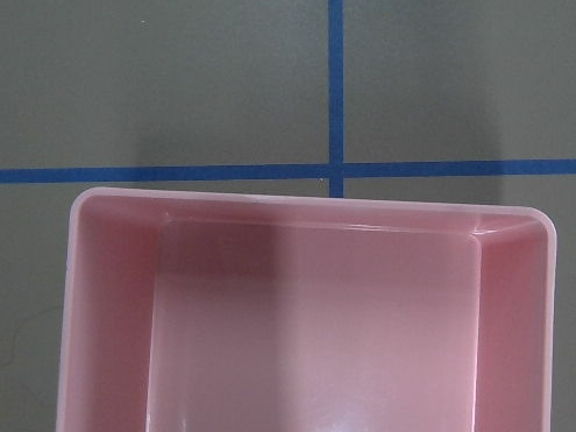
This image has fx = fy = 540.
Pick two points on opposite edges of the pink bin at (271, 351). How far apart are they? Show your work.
True size ≈ 24.6 cm
Edges: (63, 345), (549, 365)
Size in pixels = sqrt((549 - 63)^2 + (365 - 345)^2) = 486 px
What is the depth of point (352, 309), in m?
0.37
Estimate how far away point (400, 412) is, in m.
0.36
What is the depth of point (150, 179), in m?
0.38
